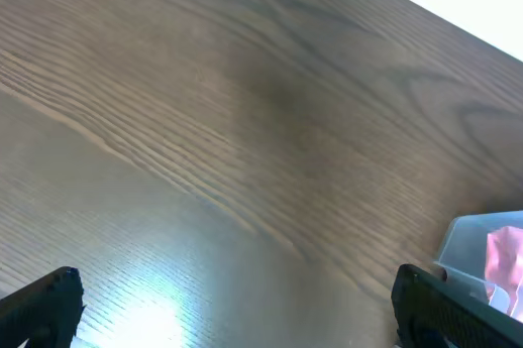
Tell me how much farther the gripper must advance to line up with the pink garment at (x=518, y=247). [cm] Roughly is fine. Answer in JSON.
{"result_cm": 18}

Before grasping the pink garment at (x=518, y=247), does the gripper need to go left? Answer in JSON.
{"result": false}

